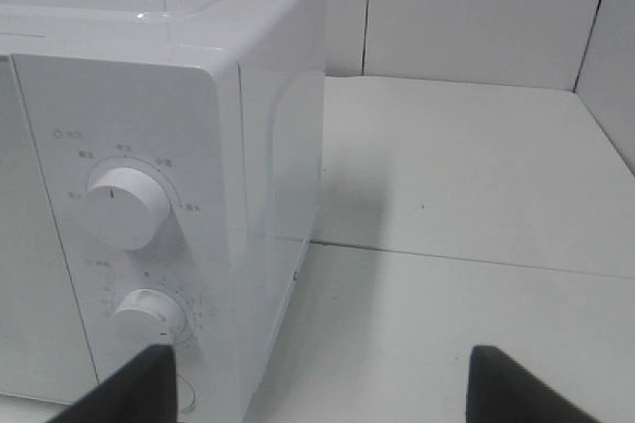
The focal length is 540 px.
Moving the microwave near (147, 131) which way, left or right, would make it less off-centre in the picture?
right
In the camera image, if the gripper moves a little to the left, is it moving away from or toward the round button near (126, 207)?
toward
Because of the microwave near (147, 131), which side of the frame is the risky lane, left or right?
left
